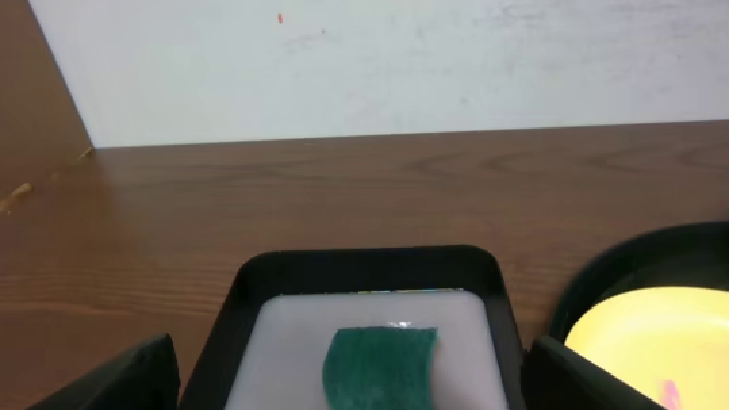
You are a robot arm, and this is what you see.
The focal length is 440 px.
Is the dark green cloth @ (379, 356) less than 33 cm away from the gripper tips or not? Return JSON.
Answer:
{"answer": true}
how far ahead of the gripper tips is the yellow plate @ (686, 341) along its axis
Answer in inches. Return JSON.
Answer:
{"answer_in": 5.3}
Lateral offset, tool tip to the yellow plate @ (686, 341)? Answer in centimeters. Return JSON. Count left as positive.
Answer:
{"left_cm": -21.0}
